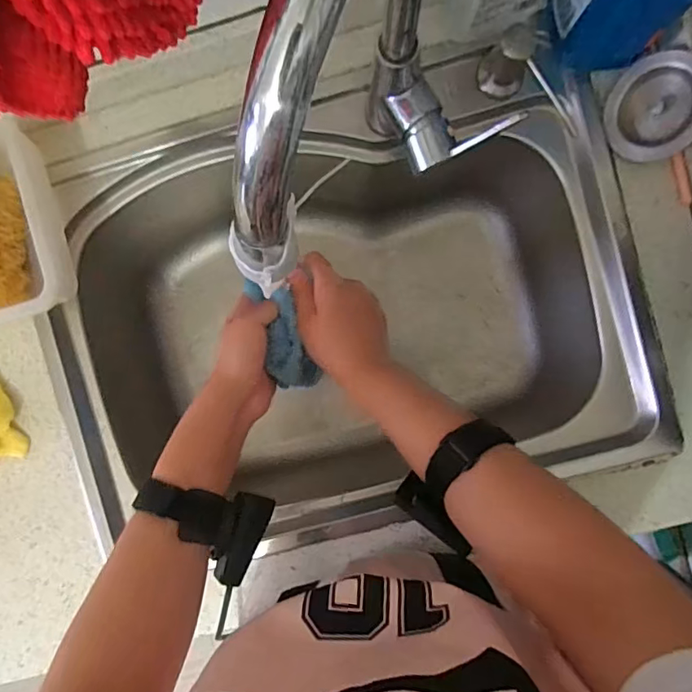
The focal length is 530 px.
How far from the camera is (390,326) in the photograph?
0.724m

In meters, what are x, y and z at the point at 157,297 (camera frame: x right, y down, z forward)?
(-0.244, -0.061, 0.686)

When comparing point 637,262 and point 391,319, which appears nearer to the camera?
point 637,262

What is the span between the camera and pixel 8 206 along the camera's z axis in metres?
0.510

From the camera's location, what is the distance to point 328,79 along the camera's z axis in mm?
535

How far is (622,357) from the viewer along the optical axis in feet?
1.709

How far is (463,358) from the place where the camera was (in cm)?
70.4

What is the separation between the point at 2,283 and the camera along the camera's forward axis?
0.479m

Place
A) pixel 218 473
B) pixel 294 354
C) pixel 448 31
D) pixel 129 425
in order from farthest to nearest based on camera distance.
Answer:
pixel 129 425 → pixel 448 31 → pixel 294 354 → pixel 218 473

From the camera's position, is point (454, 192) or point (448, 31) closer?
point (448, 31)

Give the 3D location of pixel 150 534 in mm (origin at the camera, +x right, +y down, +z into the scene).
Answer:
(-129, 125, 340)

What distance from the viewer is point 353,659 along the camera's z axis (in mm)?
274

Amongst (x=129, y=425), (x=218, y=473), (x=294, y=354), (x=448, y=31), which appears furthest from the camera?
(x=129, y=425)

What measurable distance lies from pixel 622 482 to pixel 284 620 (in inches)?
14.23

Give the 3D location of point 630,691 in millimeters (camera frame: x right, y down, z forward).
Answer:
(126, 154, 232)

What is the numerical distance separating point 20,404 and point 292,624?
384 millimetres

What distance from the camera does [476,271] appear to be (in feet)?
2.274

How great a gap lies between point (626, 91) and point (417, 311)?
32.3 centimetres

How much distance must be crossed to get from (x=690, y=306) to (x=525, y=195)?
0.715 feet

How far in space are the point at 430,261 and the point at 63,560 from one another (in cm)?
55.1

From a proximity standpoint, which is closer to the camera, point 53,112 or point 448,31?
point 53,112

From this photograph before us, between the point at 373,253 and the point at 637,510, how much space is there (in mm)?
423

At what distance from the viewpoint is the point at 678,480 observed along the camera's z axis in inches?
20.18
